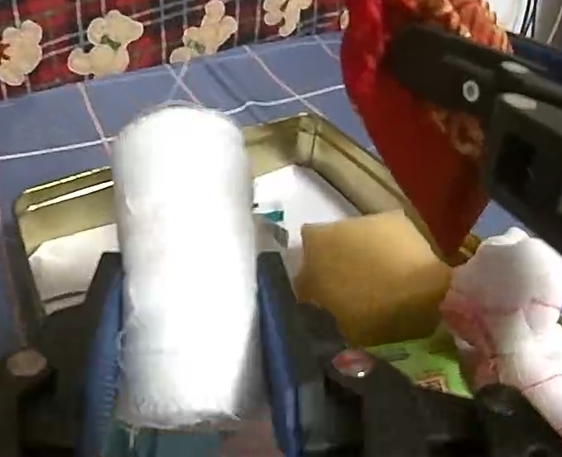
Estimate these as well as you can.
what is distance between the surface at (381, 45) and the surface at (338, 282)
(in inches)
4.5 inches
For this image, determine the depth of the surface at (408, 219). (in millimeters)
260 millimeters
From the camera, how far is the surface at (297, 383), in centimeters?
8.3 centimeters
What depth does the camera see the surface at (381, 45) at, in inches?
5.7 inches
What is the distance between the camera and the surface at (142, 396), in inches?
3.7 inches
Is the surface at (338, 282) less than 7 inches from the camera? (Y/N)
N
